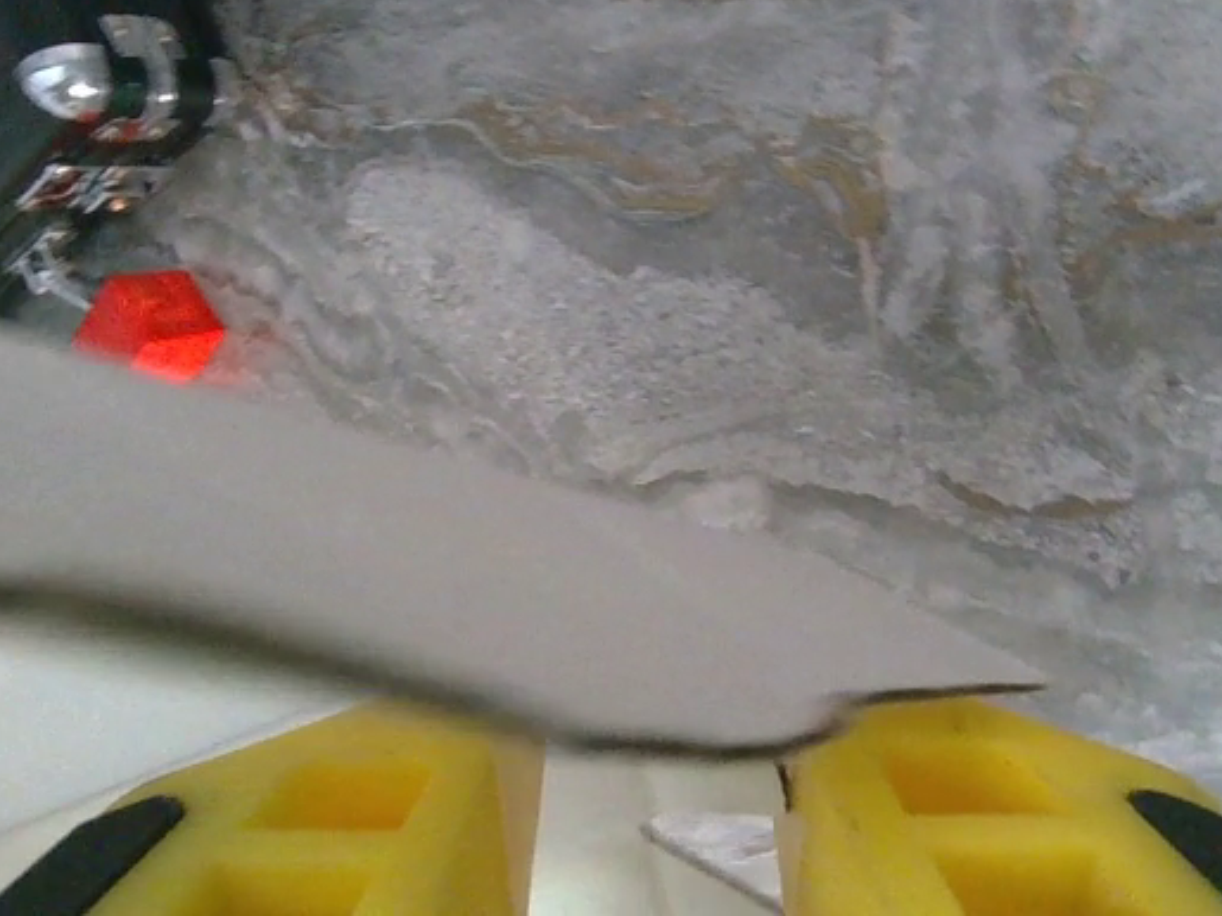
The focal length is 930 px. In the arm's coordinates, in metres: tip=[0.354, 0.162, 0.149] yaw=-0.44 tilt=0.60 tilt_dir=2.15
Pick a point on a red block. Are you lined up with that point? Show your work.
Red block: at (153, 321)
Spot straight below the gripper: (953, 426)
Gap right in the picture ≈ -0.251 m
Gap up in the picture ≈ 0.018 m
Picture right, in the arm's axes = (cos(yaw), sin(yaw)) = (cos(-0.44), sin(-0.44)) = (0.905, -0.426)
Picture up, in the arm's axes = (-sin(yaw), cos(yaw)) = (0.426, 0.905)
Move = gap right × picture right + gap up × picture up = -0.251 × (0.905, -0.426) + 0.018 × (0.426, 0.905) = (-0.219, 0.123) m
Target = tip + move = (0.354, 0.162) + (-0.219, 0.123) = (0.135, 0.285) m
Length of the move = √((-0.219)² + 0.123²) = 0.251 m
Lined up (within 0.02 m)? 0.251 ≥ 0.02, so no
